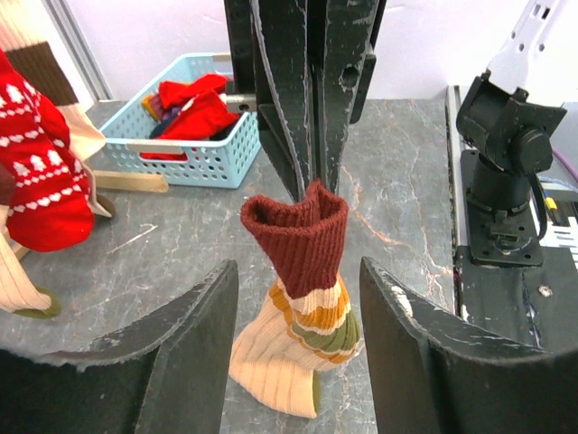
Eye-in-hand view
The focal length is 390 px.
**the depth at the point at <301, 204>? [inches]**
about 6.3 in

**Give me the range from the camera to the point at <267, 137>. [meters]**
about 0.222 m

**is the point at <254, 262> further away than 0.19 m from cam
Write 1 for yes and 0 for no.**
1

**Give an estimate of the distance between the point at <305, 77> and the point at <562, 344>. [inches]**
about 12.9 in

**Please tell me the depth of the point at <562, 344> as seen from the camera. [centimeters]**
about 32.6 cm

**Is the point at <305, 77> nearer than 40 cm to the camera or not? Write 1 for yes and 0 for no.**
1

